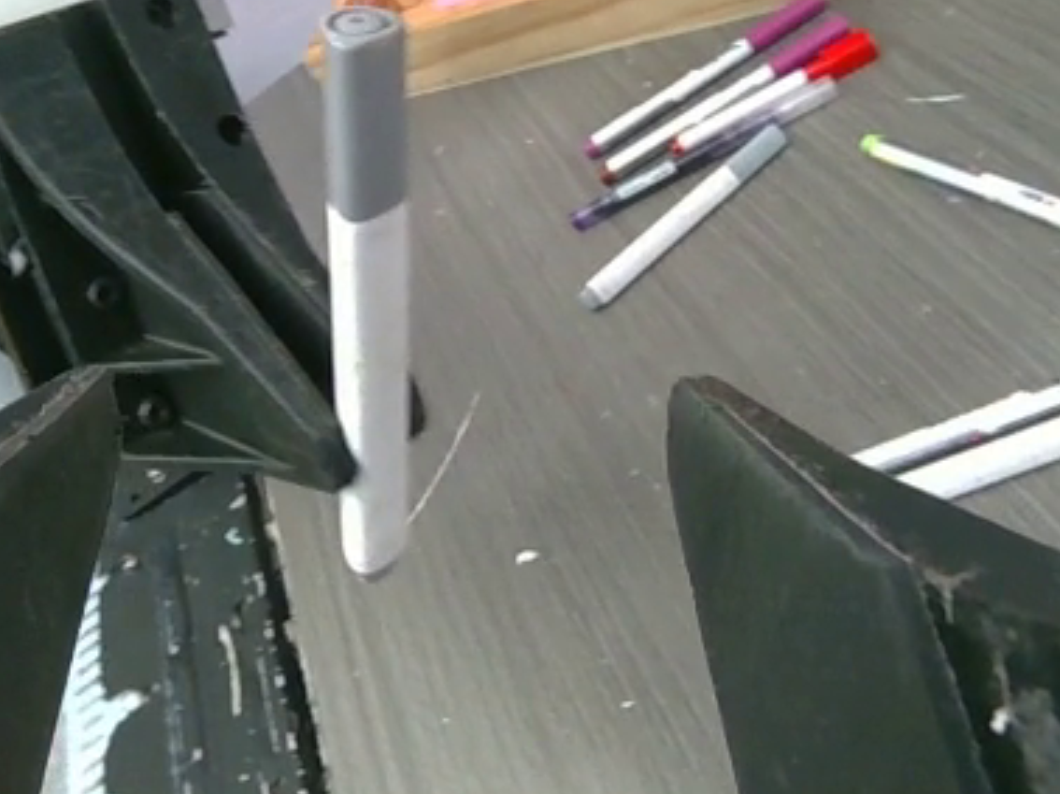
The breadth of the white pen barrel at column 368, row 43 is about 0.012m.
